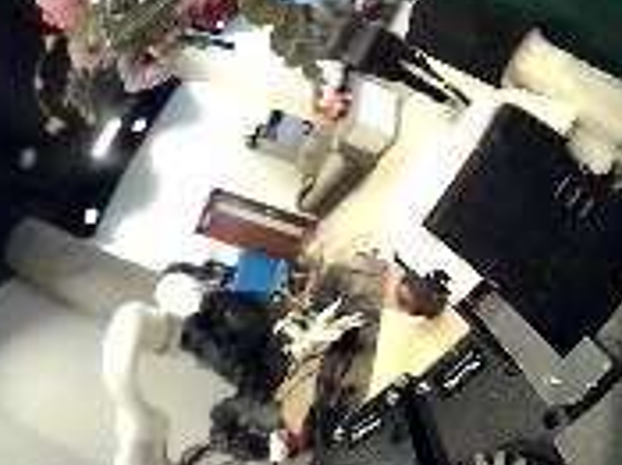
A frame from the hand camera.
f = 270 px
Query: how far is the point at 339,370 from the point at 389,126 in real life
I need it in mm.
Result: 2646 millimetres.
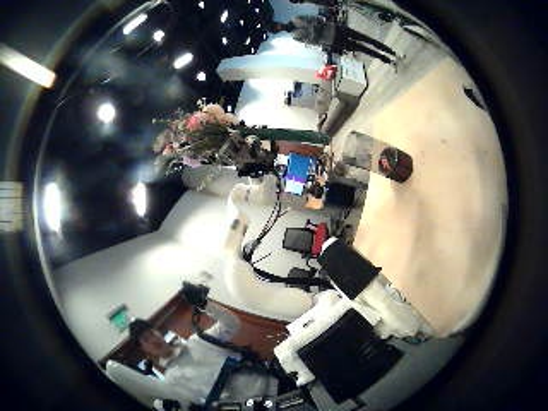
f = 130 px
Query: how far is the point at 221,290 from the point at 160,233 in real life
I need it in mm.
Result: 1705 millimetres.
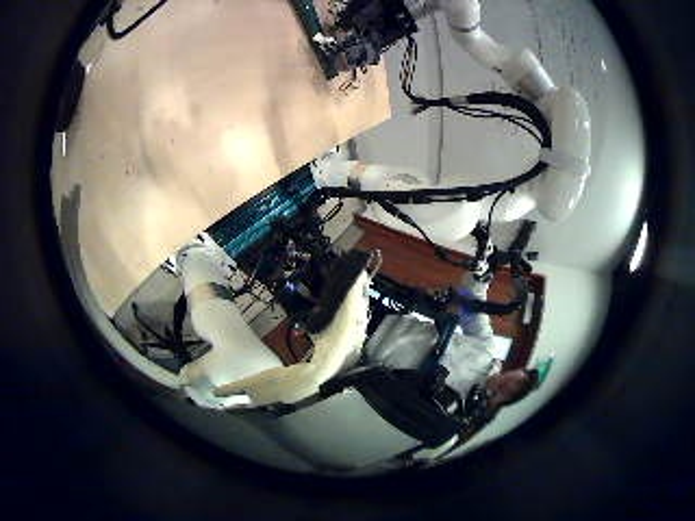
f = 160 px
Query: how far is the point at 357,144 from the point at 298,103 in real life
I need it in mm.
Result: 1192 millimetres.
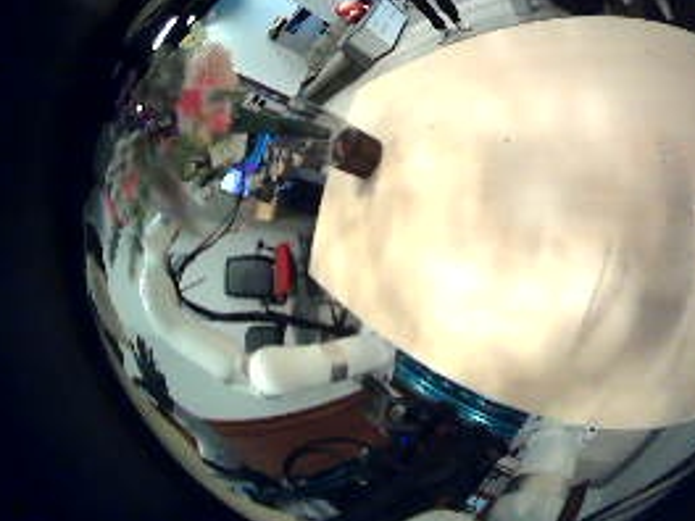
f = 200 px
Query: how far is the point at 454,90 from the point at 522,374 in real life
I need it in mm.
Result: 548 millimetres.
